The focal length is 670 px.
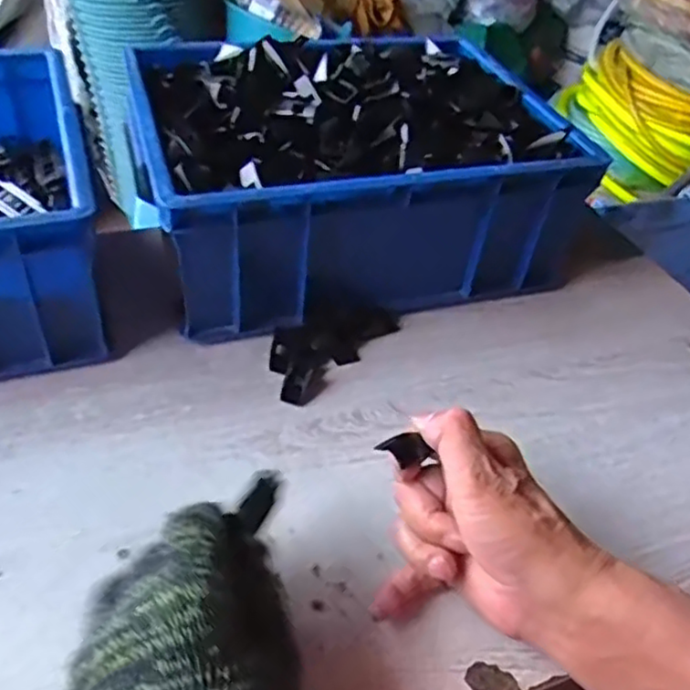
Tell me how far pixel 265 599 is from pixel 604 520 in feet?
0.775

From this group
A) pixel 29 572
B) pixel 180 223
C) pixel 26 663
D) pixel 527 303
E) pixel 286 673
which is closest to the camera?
pixel 286 673

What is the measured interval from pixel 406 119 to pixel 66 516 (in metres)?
0.374

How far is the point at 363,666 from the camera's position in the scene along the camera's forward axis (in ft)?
1.145

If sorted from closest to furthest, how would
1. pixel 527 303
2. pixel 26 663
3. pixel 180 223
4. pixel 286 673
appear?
1. pixel 286 673
2. pixel 26 663
3. pixel 180 223
4. pixel 527 303

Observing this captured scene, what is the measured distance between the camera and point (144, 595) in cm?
28.4

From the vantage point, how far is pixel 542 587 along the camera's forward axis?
31.3cm

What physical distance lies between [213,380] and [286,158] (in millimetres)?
180

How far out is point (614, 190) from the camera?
2.010 meters

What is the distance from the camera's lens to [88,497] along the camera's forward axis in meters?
0.403

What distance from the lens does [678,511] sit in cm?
43.9

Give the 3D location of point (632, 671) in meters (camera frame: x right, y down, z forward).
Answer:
(0.129, 0.147, 0.304)

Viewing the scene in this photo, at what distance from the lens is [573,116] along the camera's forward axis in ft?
6.680

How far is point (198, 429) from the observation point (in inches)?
17.64

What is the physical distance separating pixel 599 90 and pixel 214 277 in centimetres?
182.2

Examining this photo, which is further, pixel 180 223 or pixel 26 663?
pixel 180 223

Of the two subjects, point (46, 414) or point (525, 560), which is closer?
point (525, 560)

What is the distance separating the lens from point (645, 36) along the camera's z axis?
1823mm

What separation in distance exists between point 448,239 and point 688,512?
25.4 cm

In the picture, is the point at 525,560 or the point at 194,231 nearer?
the point at 525,560

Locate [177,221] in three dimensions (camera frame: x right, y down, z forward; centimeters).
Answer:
(-10.6, -7.8, 42.6)

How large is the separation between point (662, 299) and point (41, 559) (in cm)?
52.6

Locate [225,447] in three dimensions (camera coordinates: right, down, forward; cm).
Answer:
(-7.8, 6.7, 43.8)
